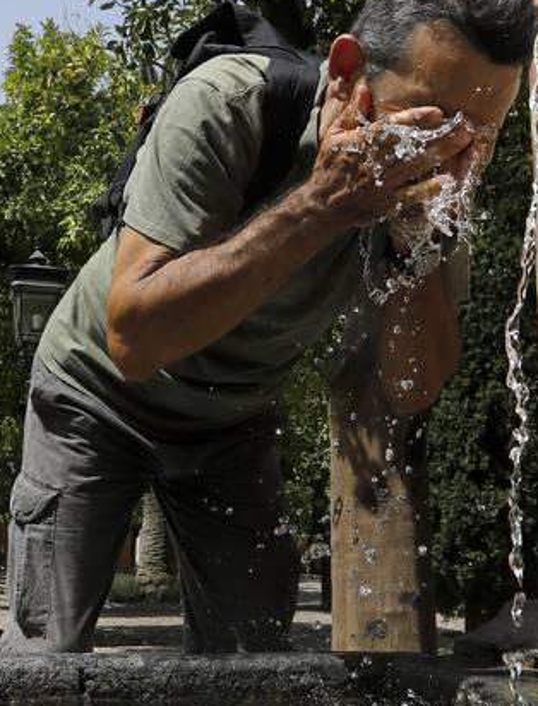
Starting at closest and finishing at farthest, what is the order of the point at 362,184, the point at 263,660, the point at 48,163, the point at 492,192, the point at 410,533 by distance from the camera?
the point at 362,184 < the point at 263,660 < the point at 410,533 < the point at 492,192 < the point at 48,163

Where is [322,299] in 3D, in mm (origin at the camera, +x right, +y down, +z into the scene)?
(115, -114, 2761)

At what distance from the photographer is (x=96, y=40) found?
462 inches

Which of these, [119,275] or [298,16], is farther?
[298,16]

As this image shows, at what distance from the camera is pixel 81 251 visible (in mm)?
13041

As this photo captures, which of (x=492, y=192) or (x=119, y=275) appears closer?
(x=119, y=275)

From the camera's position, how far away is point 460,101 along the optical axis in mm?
2396

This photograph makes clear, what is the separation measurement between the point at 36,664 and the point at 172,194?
0.95 m

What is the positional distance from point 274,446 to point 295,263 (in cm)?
104

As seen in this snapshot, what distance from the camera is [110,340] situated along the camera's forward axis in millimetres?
2435

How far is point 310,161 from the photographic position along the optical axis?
259cm

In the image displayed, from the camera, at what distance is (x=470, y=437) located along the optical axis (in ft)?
20.6

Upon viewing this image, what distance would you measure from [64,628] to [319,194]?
128cm

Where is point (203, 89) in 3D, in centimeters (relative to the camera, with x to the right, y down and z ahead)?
(-12, -50, 248)

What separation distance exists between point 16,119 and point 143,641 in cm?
738

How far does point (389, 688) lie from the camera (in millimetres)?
2614

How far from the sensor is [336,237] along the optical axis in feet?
8.15

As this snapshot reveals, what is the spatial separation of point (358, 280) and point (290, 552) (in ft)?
2.47

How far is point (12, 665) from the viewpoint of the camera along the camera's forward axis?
2.53 meters

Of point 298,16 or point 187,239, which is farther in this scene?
point 298,16

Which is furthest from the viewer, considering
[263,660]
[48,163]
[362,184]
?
[48,163]

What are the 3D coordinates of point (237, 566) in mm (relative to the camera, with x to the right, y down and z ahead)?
(-75, 511, 3121)

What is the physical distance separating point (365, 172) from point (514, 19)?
501 millimetres
